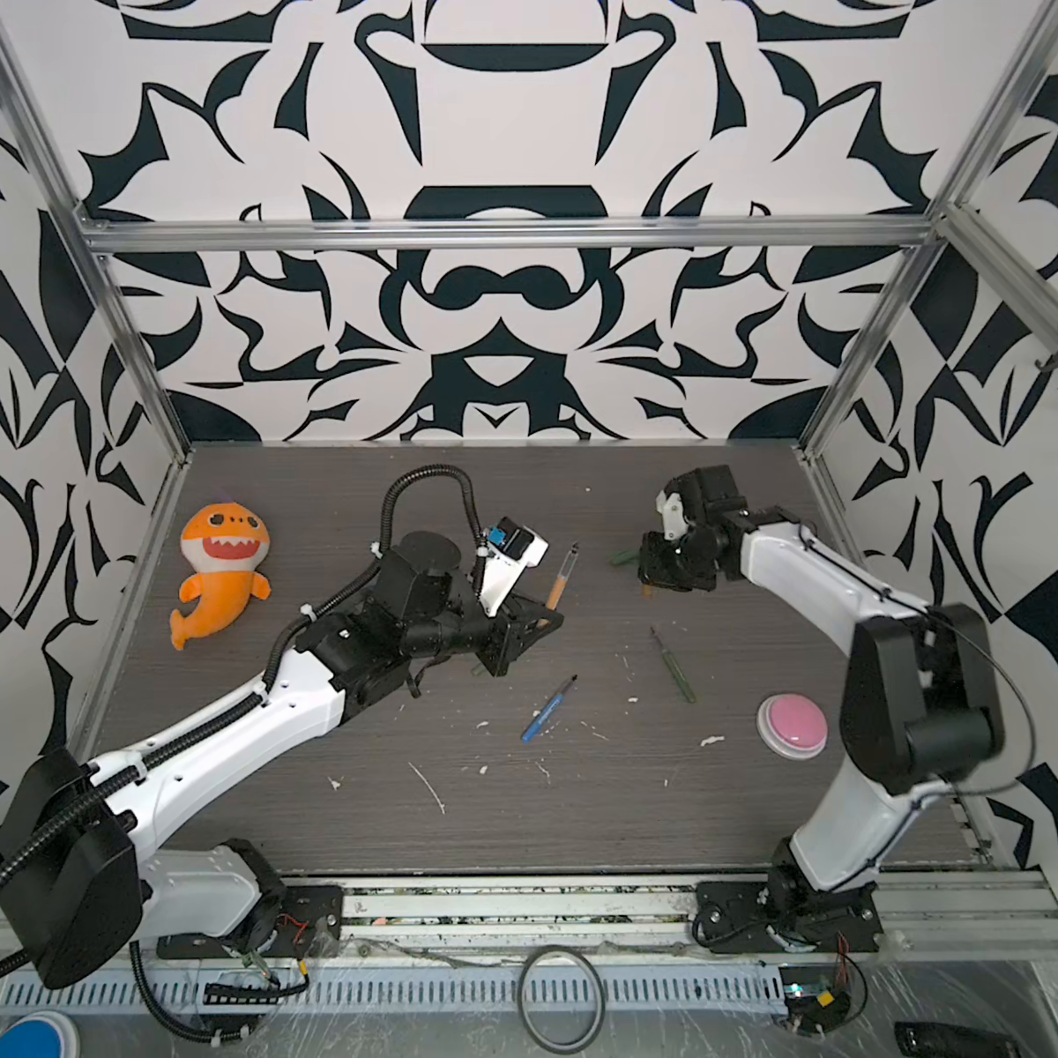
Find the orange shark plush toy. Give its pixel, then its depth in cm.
(225, 546), 98.9 cm
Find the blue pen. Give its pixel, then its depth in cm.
(540, 721), 90.0 cm
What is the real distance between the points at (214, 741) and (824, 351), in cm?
113.0
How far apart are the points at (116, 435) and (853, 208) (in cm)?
117.9
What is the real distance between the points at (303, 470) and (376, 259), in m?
0.43
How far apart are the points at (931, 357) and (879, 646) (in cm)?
68.0
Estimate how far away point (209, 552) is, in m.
0.98
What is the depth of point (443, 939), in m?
0.74
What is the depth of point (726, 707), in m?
0.92
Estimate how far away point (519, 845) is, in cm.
80.8
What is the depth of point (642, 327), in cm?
111.6
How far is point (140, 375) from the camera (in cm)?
113.3
